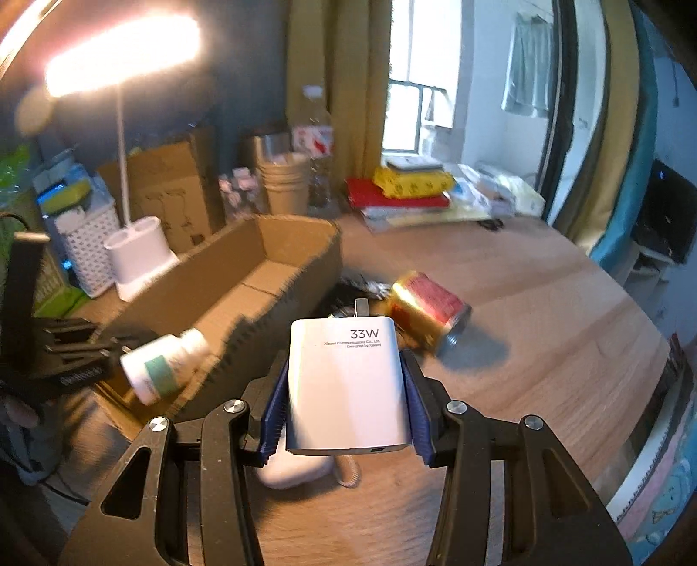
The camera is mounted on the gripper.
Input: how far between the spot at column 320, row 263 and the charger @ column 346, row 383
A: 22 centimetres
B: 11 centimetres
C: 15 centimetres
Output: C
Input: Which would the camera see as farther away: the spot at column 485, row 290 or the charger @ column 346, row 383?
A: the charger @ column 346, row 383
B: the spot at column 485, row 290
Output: B
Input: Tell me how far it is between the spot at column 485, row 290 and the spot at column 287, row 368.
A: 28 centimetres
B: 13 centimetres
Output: A
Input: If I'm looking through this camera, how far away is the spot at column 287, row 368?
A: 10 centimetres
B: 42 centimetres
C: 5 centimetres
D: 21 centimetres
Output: A
